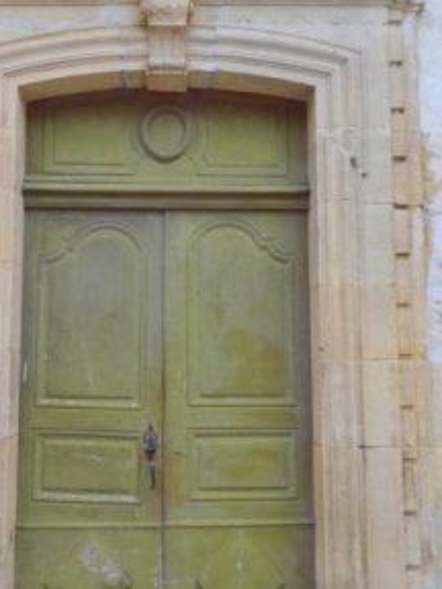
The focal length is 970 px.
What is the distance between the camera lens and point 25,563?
4.16 metres

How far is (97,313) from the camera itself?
13.9ft

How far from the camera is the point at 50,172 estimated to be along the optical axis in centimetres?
426

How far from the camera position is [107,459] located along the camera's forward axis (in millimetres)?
4196

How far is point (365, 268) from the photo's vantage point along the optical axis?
4.07 metres

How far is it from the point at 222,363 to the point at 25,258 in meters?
0.97

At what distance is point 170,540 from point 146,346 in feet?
2.71

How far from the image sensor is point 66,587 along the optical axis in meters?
4.16

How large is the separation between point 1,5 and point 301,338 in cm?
193

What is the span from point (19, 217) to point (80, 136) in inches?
18.9

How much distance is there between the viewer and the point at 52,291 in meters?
4.24

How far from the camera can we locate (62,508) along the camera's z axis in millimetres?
4188

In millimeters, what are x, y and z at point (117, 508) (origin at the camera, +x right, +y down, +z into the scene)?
(-441, 905, 4188)

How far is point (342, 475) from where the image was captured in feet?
13.1

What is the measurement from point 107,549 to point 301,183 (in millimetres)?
1783

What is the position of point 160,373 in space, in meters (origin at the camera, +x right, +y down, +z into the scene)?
(-0.26, 0.34, 4.21)

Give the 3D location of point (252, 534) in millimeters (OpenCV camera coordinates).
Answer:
(132, 1017, 4228)

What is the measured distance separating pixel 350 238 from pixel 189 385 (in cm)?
93
